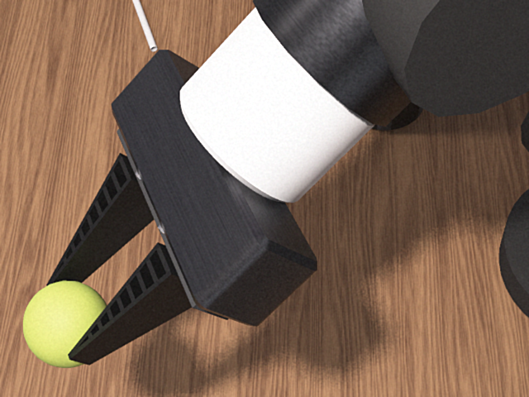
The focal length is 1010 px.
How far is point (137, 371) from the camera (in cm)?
70.4
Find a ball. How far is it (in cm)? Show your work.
Pixel: (60, 320)
Edge pixels: (45, 361), (76, 281)
Size in the image = sqrt((76 - 45)^2 + (361 - 281)^2) = 86 px
Real size ≈ 3.8 cm
Distance = focal length * real size / size in the image = 1010 * 3.8 / 86 = 44.6 cm
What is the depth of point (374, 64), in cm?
37.3
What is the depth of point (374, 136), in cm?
80.3
